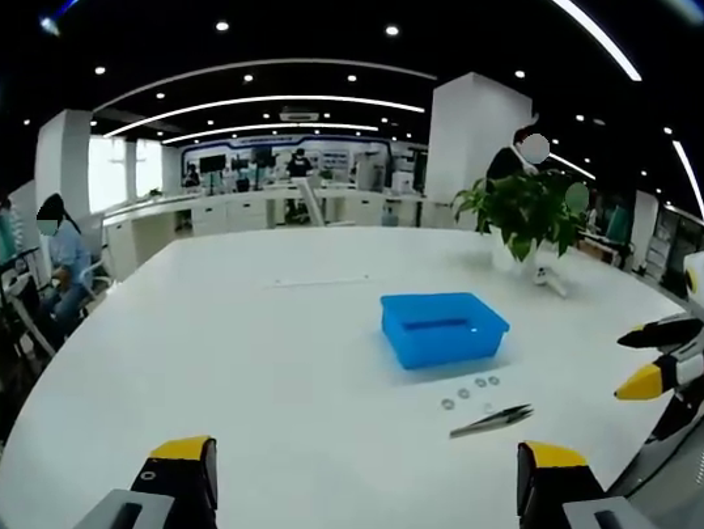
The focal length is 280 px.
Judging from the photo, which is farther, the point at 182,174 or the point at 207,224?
the point at 182,174

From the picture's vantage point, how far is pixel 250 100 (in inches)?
155.40

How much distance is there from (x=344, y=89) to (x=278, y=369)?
4925 mm

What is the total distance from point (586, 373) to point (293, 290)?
57.1cm

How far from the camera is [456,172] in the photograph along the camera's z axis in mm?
3056

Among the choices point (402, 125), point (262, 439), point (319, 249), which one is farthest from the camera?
point (402, 125)

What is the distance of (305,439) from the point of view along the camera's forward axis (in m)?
0.23

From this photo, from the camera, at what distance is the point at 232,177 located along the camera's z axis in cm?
511.4

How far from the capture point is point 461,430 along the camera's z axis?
0.24m

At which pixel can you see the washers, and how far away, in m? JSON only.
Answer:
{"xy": [463, 393], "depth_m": 0.291}

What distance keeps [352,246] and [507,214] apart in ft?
1.53

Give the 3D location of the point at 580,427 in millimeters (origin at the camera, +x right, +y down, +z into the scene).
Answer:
(284, 190, 210)

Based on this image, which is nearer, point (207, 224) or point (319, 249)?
point (319, 249)

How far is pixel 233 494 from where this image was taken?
0.16 m

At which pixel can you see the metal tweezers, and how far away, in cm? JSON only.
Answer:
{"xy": [492, 420], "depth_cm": 24.6}

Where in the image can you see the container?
(445,329)

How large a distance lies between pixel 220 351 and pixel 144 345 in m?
0.15

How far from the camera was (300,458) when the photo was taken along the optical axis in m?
0.21

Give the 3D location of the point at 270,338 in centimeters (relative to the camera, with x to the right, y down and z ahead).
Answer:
(-12.4, 10.8, 39.3)

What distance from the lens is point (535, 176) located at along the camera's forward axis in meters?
0.63
